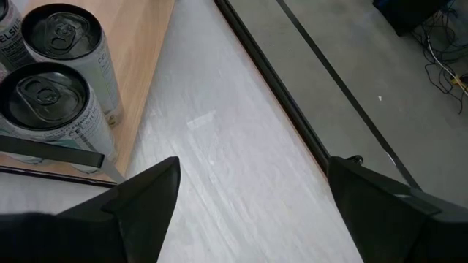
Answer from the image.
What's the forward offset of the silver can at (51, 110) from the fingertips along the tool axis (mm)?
It's 63mm.
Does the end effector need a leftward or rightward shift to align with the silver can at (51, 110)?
Hmm, left.
